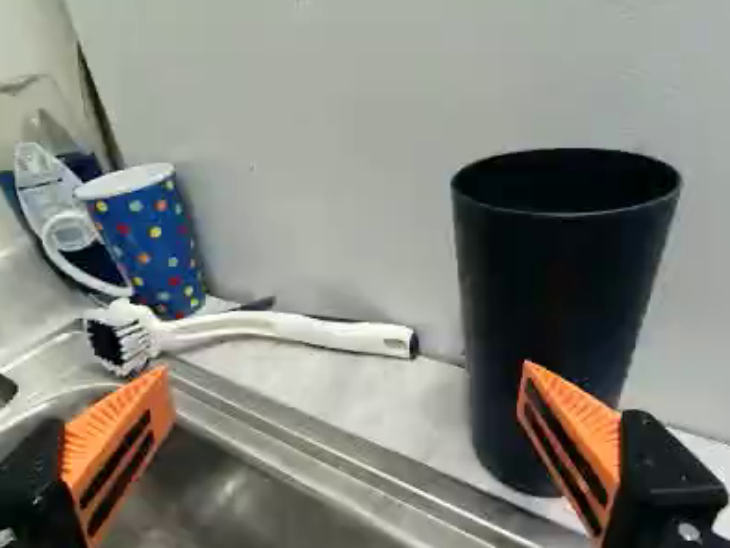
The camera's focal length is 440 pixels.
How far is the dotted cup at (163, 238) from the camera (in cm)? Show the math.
Physical size ≈ 7.7 cm
Opposite edges: (112, 258), (193, 227)
Size in the image = √((193 - 112)² + (258 - 227)²) = 87 px
Depth = focal length · physical size / size in the image = 440 · 7.7 / 87 = 38.9 cm
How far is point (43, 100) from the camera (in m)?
0.40
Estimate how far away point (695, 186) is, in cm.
20.7
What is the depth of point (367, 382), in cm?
33.5
